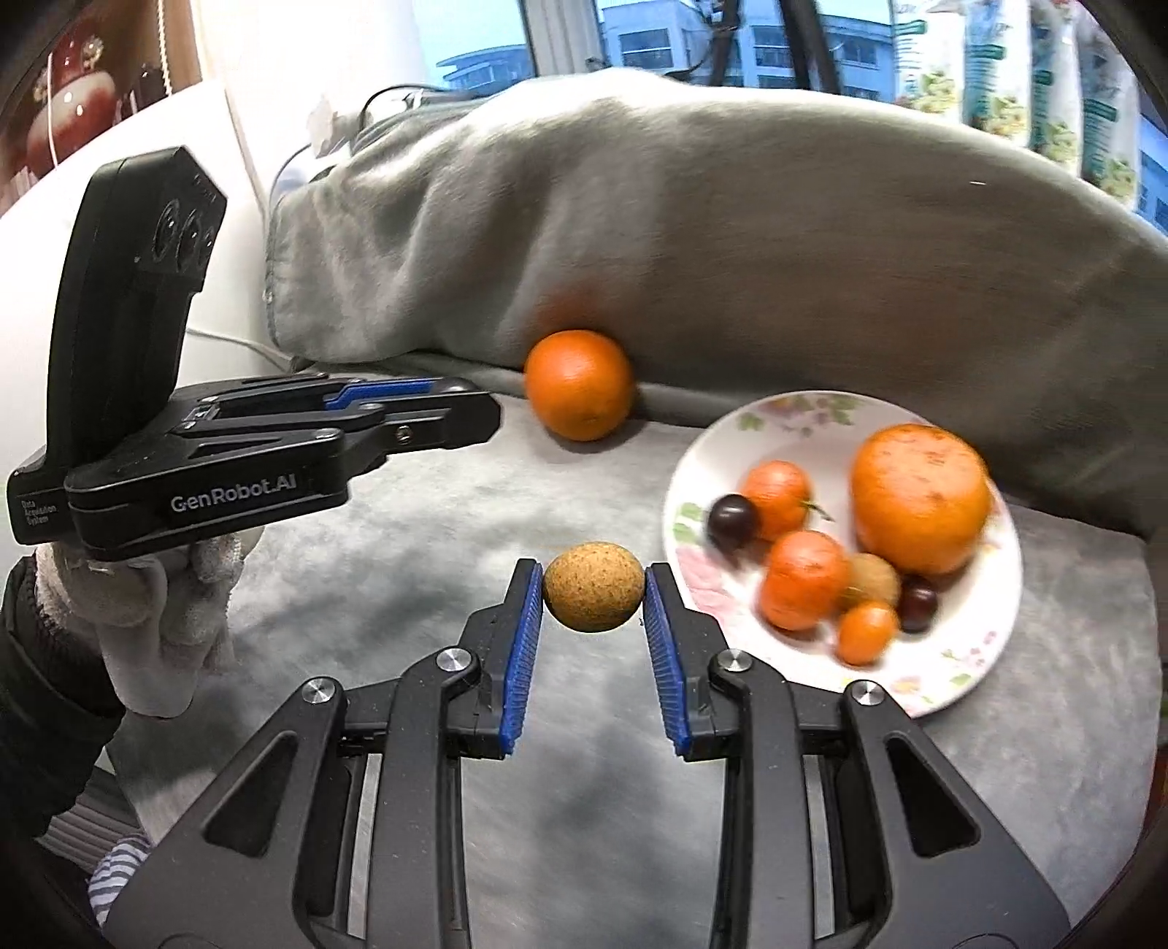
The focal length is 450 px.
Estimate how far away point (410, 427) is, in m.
0.133
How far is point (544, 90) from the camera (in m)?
0.196
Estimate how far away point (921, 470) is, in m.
0.147
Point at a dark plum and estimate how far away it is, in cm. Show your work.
Location: (731, 522)
Endpoints: (712, 542), (751, 503)
Size in pixels = sqrt((751 - 712)^2 + (542 - 503)^2) = 55 px
Actual size ≈ 2.3 cm
Distance = focal length * actual size / size in pixels = 450 * 2.3 / 55 = 18.8 cm
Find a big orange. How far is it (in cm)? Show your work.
Location: (577, 377)
Endpoints: (579, 330), (579, 441)
Size in pixels = 441 - 330 = 111 px
Actual size ≈ 6.6 cm
Distance = focal length * actual size / size in pixels = 450 * 6.6 / 111 = 26.8 cm
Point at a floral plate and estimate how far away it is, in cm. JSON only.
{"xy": [812, 430], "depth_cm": 22.5}
